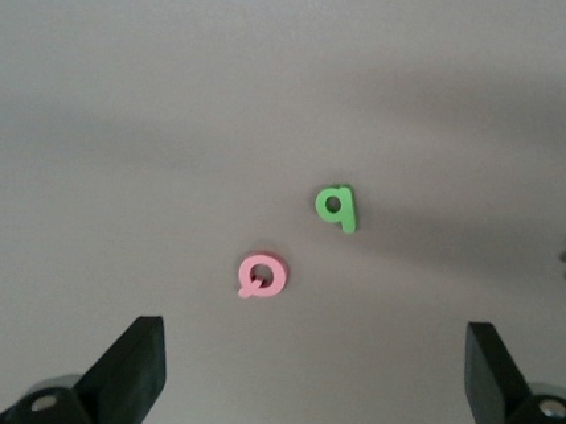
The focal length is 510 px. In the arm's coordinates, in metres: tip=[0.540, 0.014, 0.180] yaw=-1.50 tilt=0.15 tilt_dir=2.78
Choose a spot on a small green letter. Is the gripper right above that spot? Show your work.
Small green letter: at (333, 205)
Spot straight below the gripper: (348, 187)
Offset right in the image ≈ -0.011 m
Offset up in the image ≈ -0.014 m
Image right, in the arm's axes = (cos(yaw), sin(yaw)) = (cos(-1.50), sin(-1.50)) = (0.071, -0.997)
Image up, in the arm's axes = (-sin(yaw), cos(yaw)) = (0.997, 0.071)
Move = offset right * image right + offset up * image up = -0.011 * (0.071, -0.997) + (-0.014) * (0.997, 0.071) = (-0.015, 0.010) m
New position = tip + move = (0.540, 0.014) + (-0.015, 0.010) = (0.525, 0.024) m
Distance to move = sqrt((-0.015)^2 + 0.010^2) = 0.018 m
Lined up (within 0.02 m)? 0.018 < 0.02, so yes
